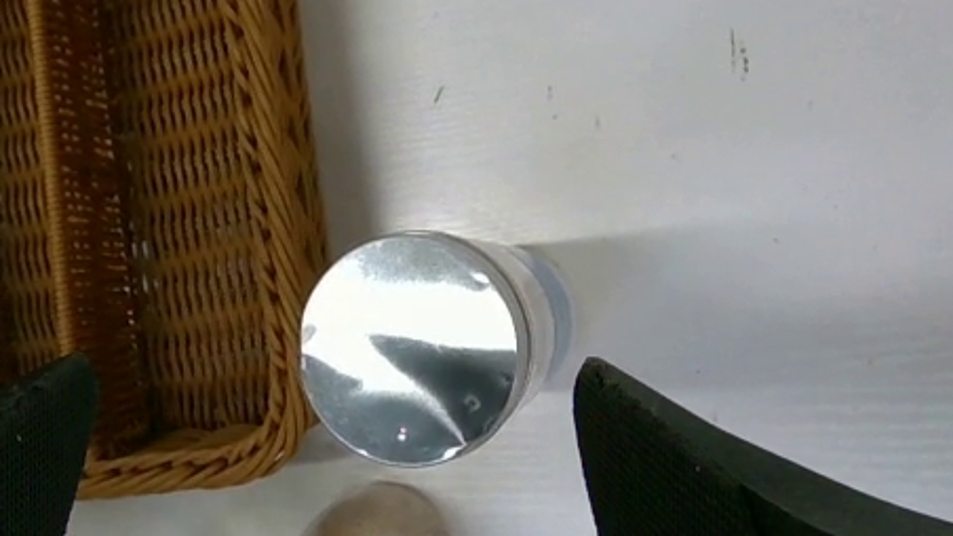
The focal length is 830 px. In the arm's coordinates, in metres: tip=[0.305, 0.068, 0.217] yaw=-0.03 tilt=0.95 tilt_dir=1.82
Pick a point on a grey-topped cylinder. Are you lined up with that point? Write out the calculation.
Grey-topped cylinder: pixel (437, 334)
Spot straight below the gripper: (421, 351)
Gap right in the picture ≈ 0.004 m
Gap up in the picture ≈ 0.004 m
Picture right, in the arm's axes = (cos(yaw), sin(yaw)) = (cos(-0.03), sin(-0.03)) = (1.000, -0.030)
Picture up, in the arm's axes = (-sin(yaw), cos(yaw)) = (0.030, 1.000)
Move = gap right × picture right + gap up × picture up = 0.004 × (1.000, -0.030) + 0.004 × (0.030, 1.000) = (0.004, 0.004) m
New position = tip + move = (0.305, 0.068) + (0.004, 0.004) = (0.309, 0.072) m
Distance to move = √(0.004² + 0.004²) = 0.006 m
Lined up (within 0.02 m)? 0.006 < 0.02, so yes
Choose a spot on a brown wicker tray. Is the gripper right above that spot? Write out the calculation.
Brown wicker tray: pixel (85, 176)
Spot straight below the gripper: (421, 351)
Gap right in the picture ≈ -0.188 m
Gap up in the picture ≈ 0.063 m
Picture right, in the arm's axes = (cos(yaw), sin(yaw)) = (cos(-0.03), sin(-0.03)) = (1.000, -0.030)
Picture up, in the arm's axes = (-sin(yaw), cos(yaw)) = (0.030, 1.000)
Move = gap right × picture right + gap up × picture up = -0.188 × (1.000, -0.030) + 0.063 × (0.030, 1.000) = (-0.186, 0.069) m
New position = tip + move = (0.305, 0.068) + (-0.186, 0.069) = (0.119, 0.137) m
Distance to move = √((-0.186)² + 0.069²) = 0.198 m
Lined up (within 0.02 m)? 0.198 ≥ 0.02, so no
